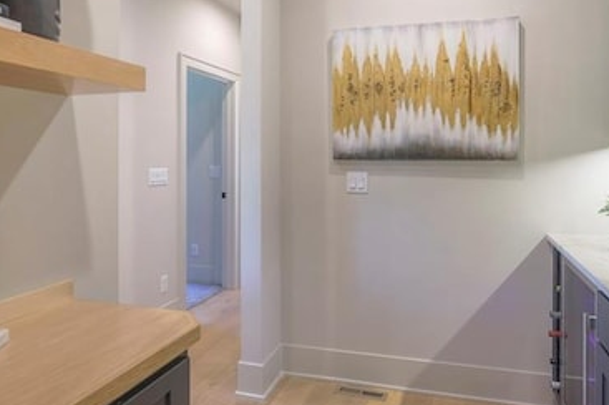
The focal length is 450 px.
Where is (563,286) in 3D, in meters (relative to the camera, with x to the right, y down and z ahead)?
(1.17, 0.37, 2.00)

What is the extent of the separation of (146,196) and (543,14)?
274 centimetres

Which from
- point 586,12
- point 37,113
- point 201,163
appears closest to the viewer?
point 37,113

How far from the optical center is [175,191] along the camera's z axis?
354 centimetres

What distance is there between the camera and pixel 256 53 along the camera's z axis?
2.34 meters

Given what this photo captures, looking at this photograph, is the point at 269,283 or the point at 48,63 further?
the point at 269,283

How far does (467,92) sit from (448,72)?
14cm

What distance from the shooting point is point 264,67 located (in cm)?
238

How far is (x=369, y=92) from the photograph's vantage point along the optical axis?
7.94 ft

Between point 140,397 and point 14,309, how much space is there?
1.47 feet

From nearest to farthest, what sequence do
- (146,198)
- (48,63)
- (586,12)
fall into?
(48,63) < (586,12) < (146,198)

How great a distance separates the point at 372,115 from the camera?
2.42m

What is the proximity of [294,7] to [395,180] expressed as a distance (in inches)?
46.2

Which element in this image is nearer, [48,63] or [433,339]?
[48,63]

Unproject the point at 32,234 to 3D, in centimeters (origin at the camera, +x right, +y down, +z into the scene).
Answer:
(-67, 7, 116)

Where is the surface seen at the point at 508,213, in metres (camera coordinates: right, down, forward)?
(1.07, 0.05, 2.30)

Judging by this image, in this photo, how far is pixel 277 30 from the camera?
8.37ft

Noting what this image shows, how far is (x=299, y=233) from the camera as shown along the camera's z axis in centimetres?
267

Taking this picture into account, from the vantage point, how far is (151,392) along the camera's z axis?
90 centimetres

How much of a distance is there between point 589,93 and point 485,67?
0.53 m

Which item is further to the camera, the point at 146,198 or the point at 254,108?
the point at 146,198

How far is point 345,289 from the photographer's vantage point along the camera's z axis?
2.61 m

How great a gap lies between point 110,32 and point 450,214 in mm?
1818
